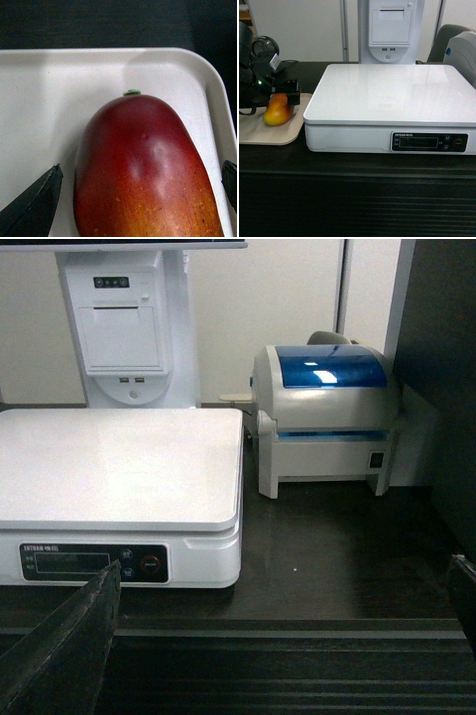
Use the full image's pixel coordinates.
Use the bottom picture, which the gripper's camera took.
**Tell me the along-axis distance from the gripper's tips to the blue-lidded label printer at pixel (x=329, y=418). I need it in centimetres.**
38.1cm.

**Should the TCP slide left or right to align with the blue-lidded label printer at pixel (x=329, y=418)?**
Right.

